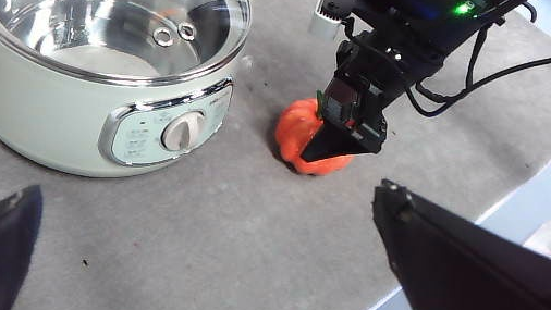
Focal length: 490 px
If the pumpkin were moved to the opposite side of the gripper, would it then be to the left of the gripper from the camera's view?
(1) yes
(2) no
1
If this photo were flipped left-to-right, on which side would the sage-green pot seen at x=73, y=110 appear, right or left?
(1) right
(2) left
1
